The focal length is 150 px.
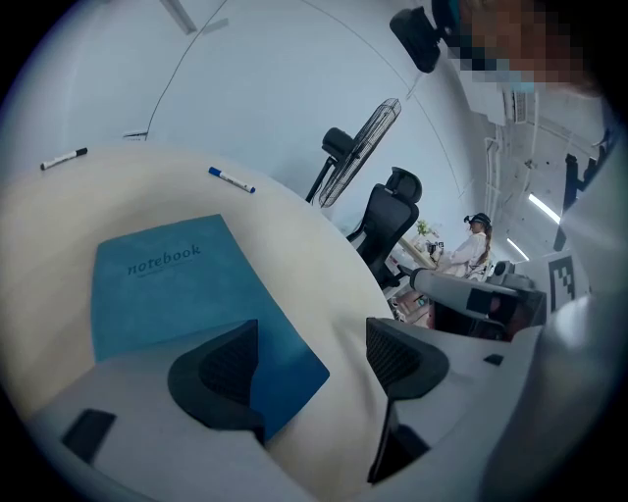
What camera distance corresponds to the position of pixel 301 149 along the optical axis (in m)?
1.195

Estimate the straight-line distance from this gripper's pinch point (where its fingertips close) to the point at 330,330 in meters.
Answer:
0.086

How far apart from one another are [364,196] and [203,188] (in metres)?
1.823

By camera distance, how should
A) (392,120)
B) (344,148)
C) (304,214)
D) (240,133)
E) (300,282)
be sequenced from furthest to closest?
(240,133) > (344,148) > (392,120) > (304,214) > (300,282)

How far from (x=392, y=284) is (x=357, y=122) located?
156.4 cm

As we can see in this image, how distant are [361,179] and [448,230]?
2.674m

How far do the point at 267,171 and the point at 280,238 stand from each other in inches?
48.49

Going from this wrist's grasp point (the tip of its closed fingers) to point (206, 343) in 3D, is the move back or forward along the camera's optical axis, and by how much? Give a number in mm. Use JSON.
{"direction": "back", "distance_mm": 60}

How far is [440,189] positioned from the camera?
213.9cm

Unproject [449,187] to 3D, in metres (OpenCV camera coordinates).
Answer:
(2.617, -1.200, 2.209)

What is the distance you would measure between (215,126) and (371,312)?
1.475 m

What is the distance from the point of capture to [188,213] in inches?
7.38

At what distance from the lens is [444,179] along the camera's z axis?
2.012m

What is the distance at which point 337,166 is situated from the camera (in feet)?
2.710

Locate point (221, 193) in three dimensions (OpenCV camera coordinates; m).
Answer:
(-0.208, -0.120, 0.279)

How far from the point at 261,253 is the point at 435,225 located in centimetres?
369.3

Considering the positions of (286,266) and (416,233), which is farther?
(416,233)

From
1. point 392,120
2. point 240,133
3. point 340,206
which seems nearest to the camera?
point 392,120

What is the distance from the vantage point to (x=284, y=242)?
0.890 feet

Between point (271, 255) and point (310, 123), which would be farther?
point (310, 123)

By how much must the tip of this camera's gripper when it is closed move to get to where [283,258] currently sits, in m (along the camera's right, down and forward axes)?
(-0.063, -0.037, 0.127)

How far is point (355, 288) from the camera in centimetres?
28.4

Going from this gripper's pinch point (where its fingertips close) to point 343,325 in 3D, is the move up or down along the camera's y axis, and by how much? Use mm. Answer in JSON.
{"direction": "down", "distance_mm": 57}

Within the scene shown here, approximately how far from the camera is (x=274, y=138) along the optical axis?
1.055 metres

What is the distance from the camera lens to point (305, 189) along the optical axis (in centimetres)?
148.0

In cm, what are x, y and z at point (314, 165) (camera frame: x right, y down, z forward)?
(-2.4, -81.7, 133.6)

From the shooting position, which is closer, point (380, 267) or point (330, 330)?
point (330, 330)
